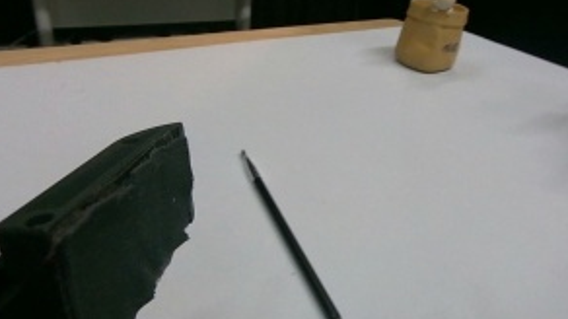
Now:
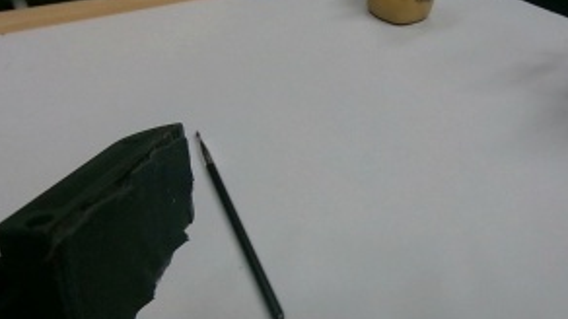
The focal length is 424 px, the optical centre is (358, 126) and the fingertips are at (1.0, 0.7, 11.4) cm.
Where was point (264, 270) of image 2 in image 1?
[319, 277]
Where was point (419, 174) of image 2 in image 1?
[457, 199]
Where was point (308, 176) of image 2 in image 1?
[352, 194]
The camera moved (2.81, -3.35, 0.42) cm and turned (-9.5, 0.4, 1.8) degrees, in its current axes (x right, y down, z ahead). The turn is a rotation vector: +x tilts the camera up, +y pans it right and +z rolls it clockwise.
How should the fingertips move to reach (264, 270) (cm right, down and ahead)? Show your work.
In image 1: (319, 277)
Lens distortion: small
With the camera's turn undone = (319, 277) rotated by (9.5, -0.4, -1.8) degrees = (321, 203)
Shift in y = 203 - 270 = -67 px
Pixels from centre = 203 - 126 = 77 px
Depth = (focal length · move down - pixels from centre · move ahead) / shift = (424 · (-3.35) - 77 · 0.42) / (-67) = (-1420.4 - 32.34) / (-67) = -1452.74 / (-67) = 21.7 cm
Right of the camera = (x - centre x) · depth / focal length = (264 - 358) · 21.7 / 424 = -4.8 cm
Down from the camera = (y - centre y) · depth / focal length = (270 - 126) · 21.7 / 424 = 7.4 cm
From the fingertips = (right, down, depth) - fingertips = (-4.8, 7.4, 21.7) - (1.0, 0.7, 11.4) = (-5.8, 6.7, 10.3) cm
Between the fingers? no
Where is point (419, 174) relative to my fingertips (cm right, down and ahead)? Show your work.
In image 1: (457, 199)
Lens distortion: small
With the camera's turn undone = (457, 199) rotated by (9.5, -0.4, -1.8) degrees = (454, 125)
Shift in y = 125 - 174 = -49 px
Pixels from centre = 125 - 126 = -1 px
Depth = (focal length · move down - pixels from centre · move ahead) / shift = (424 · (-3.35) - (-1) · 0.42) / (-49) = (-1420.4 - (-0.42)) / (-49) = -1419.98 / (-49) = 29.0 cm
Right of the camera = (x - centre x) · depth / focal length = (419 - 358) · 29.0 / 424 = 4.2 cm
Down from the camera = (y - centre y) · depth / focal length = (174 - 126) · 29.0 / 424 = 3.3 cm
From the fingertips = (right, down, depth) - fingertips = (4.2, 3.3, 29.0) - (1.0, 0.7, 11.4) = (3.2, 2.6, 17.6) cm
Between the fingers? no
